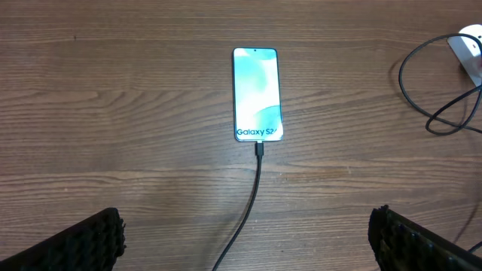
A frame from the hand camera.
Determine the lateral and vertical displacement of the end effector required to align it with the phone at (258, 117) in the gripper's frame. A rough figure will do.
right: 3 centimetres; down: 7 centimetres

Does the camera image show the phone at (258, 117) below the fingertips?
no

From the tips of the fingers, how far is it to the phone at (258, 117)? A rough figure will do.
~30 centimetres

